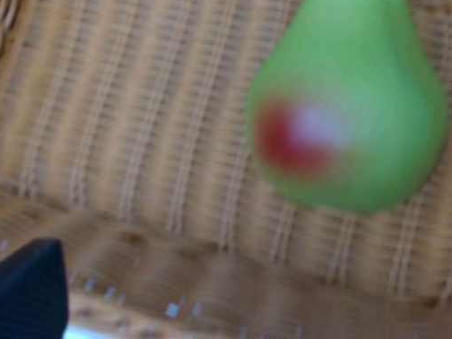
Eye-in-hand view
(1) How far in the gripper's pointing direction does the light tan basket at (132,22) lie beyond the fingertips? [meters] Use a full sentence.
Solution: Counting only the direction the gripper points, the light tan basket at (132,22) is ahead of the jaw tips by 0.159 meters.
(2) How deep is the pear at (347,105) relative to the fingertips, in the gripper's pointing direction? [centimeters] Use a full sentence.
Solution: In the pointing direction, the distance still to close between the jaws and the pear at (347,105) is 6.4 centimeters.
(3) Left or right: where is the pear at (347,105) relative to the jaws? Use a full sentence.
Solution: To center on the pear at (347,105), the arm must translate right.
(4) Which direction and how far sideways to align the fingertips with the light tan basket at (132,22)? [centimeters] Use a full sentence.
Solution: The sideways correction needed to align the end effector with the light tan basket at (132,22) is 6.2 centimeters left.
